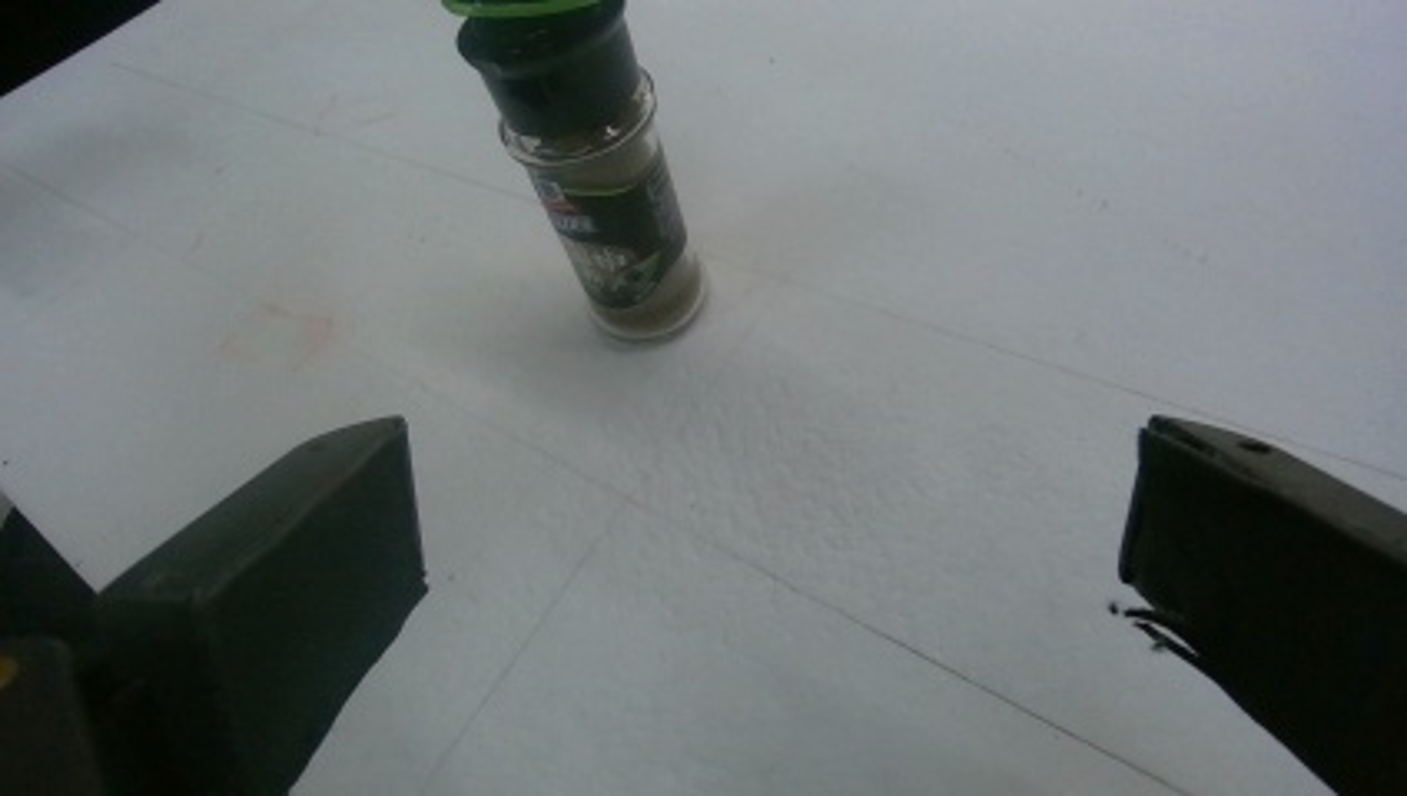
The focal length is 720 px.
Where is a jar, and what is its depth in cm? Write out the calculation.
Pixel: (605, 200)
Edges: (529, 178), (657, 132)
Size in pixels = √((657 − 529)² + (178 − 132)²) = 136 px
Actual size ≈ 3.5 cm
Depth = focal length × actual size ÷ size in pixels = 720 × 3.5 ÷ 136 = 18.5 cm
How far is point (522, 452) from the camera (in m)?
0.227
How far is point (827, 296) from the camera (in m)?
0.238
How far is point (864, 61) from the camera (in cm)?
30.7
